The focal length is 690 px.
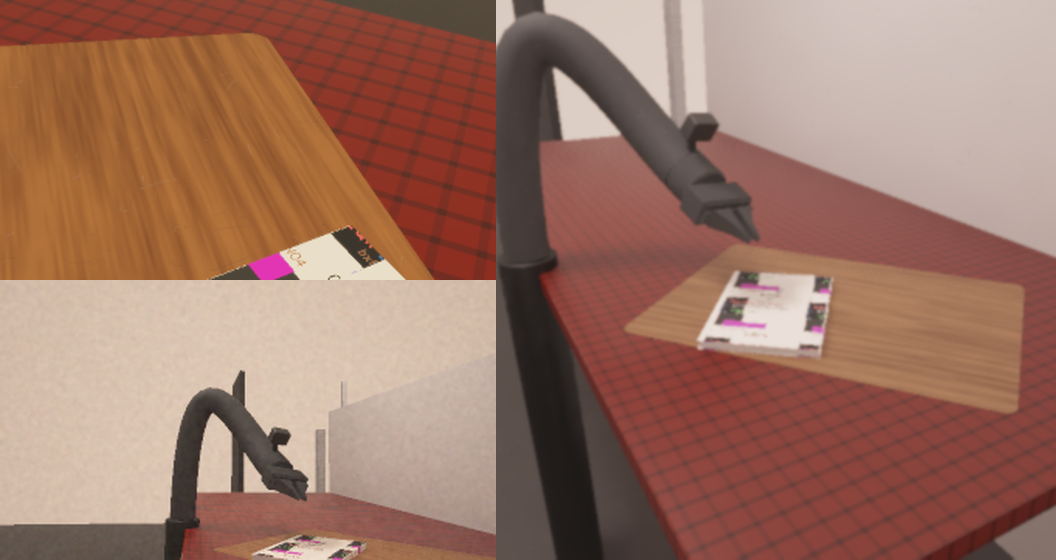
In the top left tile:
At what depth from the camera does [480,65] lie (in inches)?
19.28

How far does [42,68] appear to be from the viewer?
434mm

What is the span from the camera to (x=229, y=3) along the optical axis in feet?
1.766

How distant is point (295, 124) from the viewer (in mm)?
405

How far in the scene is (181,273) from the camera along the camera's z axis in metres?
0.302

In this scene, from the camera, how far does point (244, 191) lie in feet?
1.151

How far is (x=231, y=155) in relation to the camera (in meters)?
0.376

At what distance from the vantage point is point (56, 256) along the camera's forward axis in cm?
30.5

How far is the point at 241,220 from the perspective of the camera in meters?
0.333
